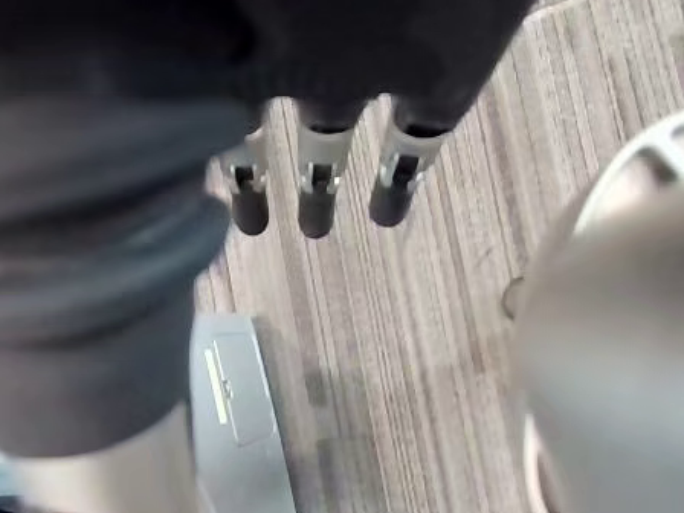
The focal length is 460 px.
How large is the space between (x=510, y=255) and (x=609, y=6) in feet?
0.90

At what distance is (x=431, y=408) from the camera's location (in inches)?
21.99

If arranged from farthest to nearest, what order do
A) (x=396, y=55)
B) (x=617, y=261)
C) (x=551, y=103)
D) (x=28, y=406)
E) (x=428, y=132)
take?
(x=551, y=103) → (x=617, y=261) → (x=428, y=132) → (x=396, y=55) → (x=28, y=406)

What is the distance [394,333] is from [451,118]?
50.3 centimetres

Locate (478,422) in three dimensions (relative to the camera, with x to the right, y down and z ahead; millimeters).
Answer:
(158, 193, 538)

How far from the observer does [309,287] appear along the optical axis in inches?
24.86

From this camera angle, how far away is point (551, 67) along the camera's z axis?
0.54 m

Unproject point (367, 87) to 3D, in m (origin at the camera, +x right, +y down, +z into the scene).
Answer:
(0.004, -0.026, 0.074)

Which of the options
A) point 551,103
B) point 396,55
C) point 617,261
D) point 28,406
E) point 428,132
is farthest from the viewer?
point 551,103

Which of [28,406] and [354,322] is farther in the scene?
[354,322]

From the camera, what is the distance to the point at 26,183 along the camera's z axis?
41 mm

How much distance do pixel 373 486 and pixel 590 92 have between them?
0.52 m

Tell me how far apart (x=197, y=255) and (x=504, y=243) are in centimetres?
52.2

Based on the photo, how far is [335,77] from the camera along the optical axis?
69mm

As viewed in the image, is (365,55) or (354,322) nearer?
(365,55)

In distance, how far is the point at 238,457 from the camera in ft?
1.78

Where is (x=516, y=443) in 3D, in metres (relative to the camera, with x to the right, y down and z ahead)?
(0.195, 0.211, 0.522)

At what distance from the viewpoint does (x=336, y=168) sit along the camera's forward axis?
0.471 feet

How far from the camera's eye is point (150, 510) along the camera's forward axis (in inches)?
2.26

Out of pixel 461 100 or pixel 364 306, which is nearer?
pixel 461 100

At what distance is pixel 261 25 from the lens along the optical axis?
5.5 cm

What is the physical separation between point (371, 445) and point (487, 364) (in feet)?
0.59
